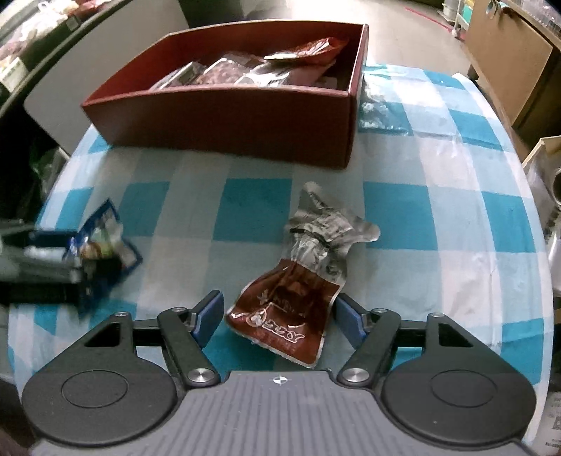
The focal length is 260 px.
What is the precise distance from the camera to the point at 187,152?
0.226 meters

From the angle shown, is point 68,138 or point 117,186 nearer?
point 117,186

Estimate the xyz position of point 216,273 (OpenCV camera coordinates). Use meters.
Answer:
(-0.044, 0.023, 0.176)

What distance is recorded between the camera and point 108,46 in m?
0.361

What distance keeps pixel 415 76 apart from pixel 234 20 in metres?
0.770

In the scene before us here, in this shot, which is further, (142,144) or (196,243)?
(142,144)

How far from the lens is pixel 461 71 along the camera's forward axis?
2.009ft

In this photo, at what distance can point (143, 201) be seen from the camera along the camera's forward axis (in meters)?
0.211

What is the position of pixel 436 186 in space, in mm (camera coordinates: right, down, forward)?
(124, -42, 180)

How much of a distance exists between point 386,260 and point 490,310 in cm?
9.1

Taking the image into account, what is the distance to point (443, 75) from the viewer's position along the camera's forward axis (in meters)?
0.248

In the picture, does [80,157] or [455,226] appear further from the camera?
[80,157]

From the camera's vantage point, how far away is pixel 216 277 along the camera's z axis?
6.87 inches

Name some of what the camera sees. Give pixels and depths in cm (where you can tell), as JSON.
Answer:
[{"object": "dark red box", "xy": [224, 116], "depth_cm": 17.5}, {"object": "brown packet", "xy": [298, 291], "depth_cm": 12.9}, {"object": "clear wrapper", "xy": [379, 112]}, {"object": "blue-and-white checked cloth", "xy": [421, 210], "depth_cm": 17.4}]

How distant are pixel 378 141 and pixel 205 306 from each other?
0.621ft

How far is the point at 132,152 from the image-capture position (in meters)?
0.242

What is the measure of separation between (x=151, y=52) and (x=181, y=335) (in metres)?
0.364

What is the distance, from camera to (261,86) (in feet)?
0.481
